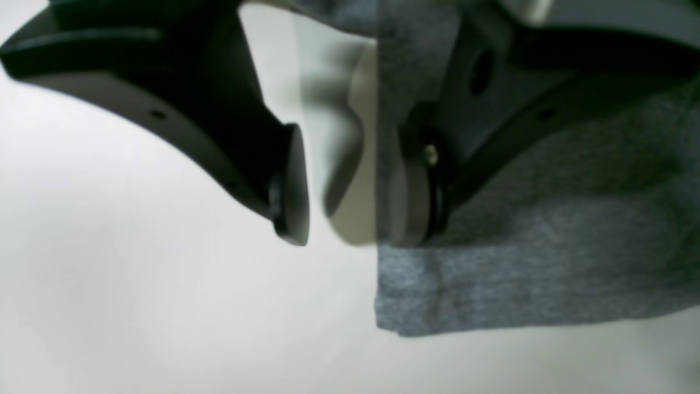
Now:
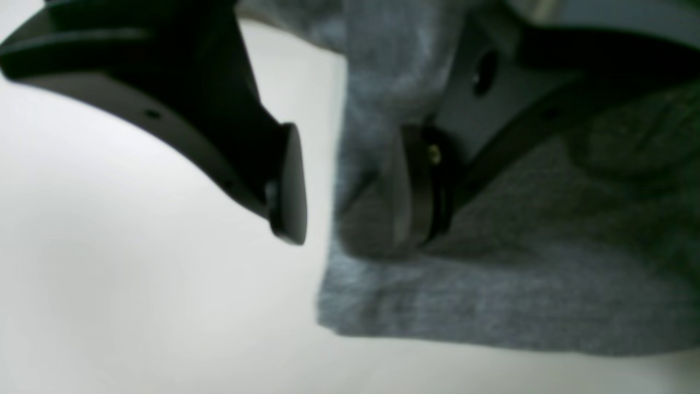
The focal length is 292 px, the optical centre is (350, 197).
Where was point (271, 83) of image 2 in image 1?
[296, 82]
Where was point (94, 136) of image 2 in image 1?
[103, 162]
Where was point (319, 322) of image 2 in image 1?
[379, 325]
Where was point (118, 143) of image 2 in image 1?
[133, 168]
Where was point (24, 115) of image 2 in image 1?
[12, 146]
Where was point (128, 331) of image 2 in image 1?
[181, 362]
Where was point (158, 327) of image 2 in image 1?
[213, 353]
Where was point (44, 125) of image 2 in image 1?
[39, 155]
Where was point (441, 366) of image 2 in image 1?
[499, 350]
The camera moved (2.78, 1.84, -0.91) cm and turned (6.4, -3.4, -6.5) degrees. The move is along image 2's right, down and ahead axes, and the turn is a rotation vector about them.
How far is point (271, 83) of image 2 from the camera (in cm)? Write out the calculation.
Match in image 1: (296, 82)
Lens distortion: small
With the camera's turn undone = (296, 82) rotated by (-6.4, 3.4, 6.5) degrees = (326, 115)
Disparity in x = 326 − 271 = 55 px
Pixels from centre = 326 − 350 = -24 px
Depth = (focal length × move right − pixels from centre × move ahead) / disparity = (292 × 2.78 − (-24) × (-0.91)) / 55 = (811.76 − 21.84) / 55 = 789.92 / 55 = 14.4 cm
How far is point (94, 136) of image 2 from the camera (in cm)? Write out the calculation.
Match in image 1: (103, 162)
Lens distortion: small
With the camera's turn undone = (103, 162) rotated by (-6.4, 3.4, 6.5) degrees = (137, 170)
Disparity in x = 137 − 94 = 43 px
Pixels from centre = 137 − 350 = -213 px
Depth = (focal length × move right − pixels from centre × move ahead) / disparity = (292 × 2.78 − (-213) × (-0.91)) / 43 = (811.76 − 193.83) / 43 = 617.93 / 43 = 14.4 cm
